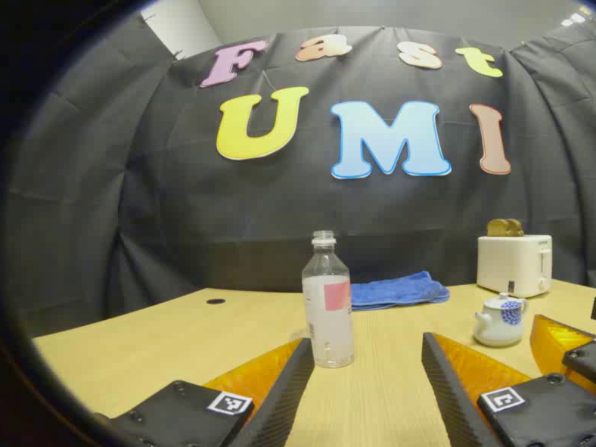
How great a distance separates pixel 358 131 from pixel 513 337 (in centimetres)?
72.1

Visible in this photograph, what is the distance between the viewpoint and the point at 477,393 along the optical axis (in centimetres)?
5.0

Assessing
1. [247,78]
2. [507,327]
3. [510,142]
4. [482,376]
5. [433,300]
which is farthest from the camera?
[247,78]

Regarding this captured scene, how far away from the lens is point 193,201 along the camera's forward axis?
81.0cm

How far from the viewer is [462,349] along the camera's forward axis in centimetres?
8.7

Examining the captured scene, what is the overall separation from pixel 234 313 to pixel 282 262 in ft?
0.821

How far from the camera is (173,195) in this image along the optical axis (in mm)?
832

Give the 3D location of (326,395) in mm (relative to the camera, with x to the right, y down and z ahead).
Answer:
(16, 217, 207)

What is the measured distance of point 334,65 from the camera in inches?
28.98

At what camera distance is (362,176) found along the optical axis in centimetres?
68.2

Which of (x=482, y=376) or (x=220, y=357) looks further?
(x=220, y=357)

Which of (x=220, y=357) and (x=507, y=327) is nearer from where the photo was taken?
(x=507, y=327)

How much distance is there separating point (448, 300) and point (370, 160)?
501mm

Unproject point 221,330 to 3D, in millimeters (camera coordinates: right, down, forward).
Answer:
(-171, 241, 441)

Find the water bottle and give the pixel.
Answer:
(327, 304)

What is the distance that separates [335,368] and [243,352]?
0.160 m

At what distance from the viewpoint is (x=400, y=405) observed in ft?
0.533

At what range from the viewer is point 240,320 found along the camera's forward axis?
49.8 centimetres
